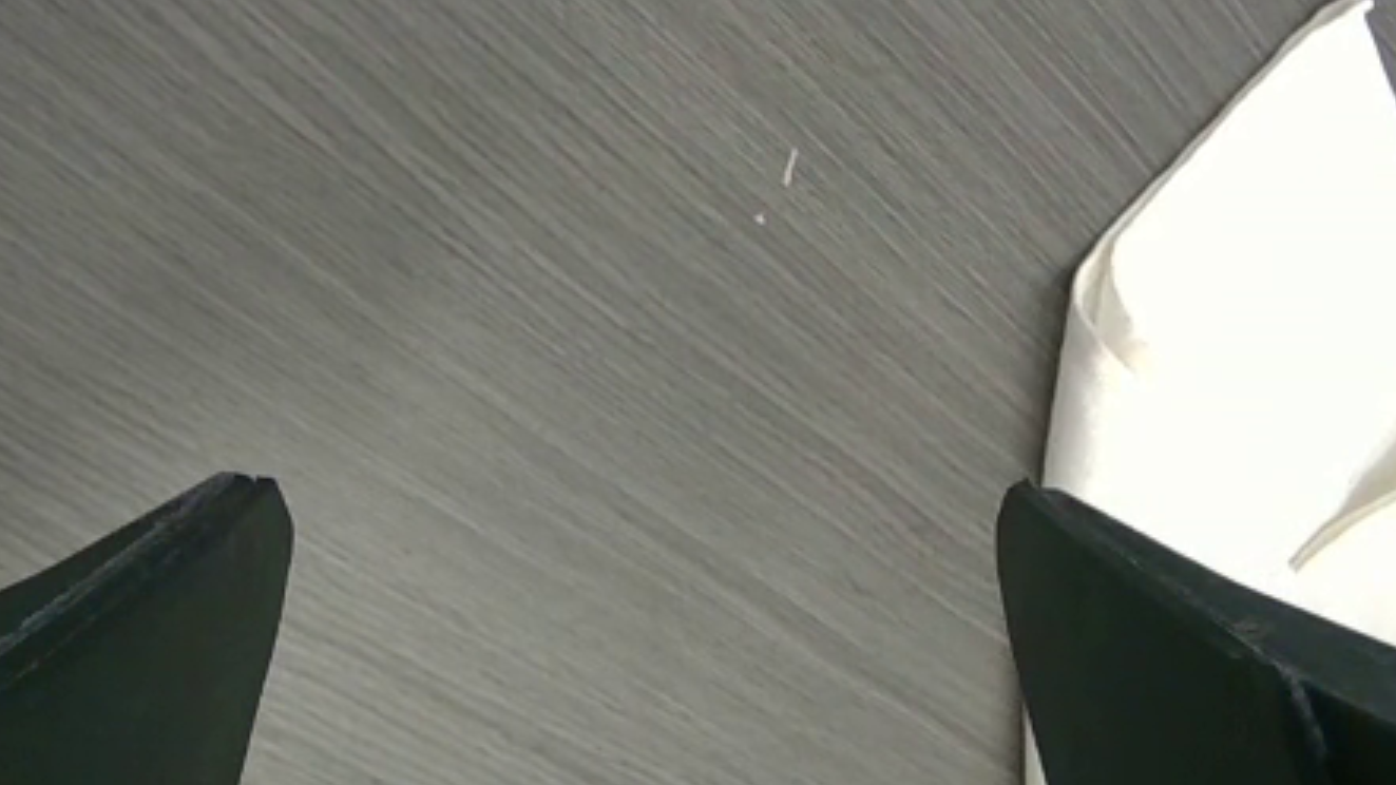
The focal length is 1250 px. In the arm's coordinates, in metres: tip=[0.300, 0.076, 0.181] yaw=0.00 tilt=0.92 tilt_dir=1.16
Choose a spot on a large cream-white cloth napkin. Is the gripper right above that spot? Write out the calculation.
Large cream-white cloth napkin: at (1293, 397)
Spot straight below the gripper: (318, 386)
Error right in the picture: about 0.360 m
Error up in the picture: about -0.019 m
Picture right, in the arm's axes = (cos(yaw), sin(yaw)) = (cos(0.00), sin(0.00)) = (1.000, 0.000)
Picture up, in the arm's axes = (-sin(yaw), cos(yaw)) = (0.000, 1.000)
Move = error right * picture right + error up * picture up = 0.360 * (1.000, 0.000) + (-0.019) * (0.000, 1.000) = (0.360, -0.019) m
Goal = tip + move = (0.300, 0.076) + (0.360, -0.019) = (0.660, 0.057) m
Distance to move = sqrt(0.360^2 + (-0.019)^2) = 0.361 m
Lined up (within 0.02 m)? 0.361 >= 0.02, so no
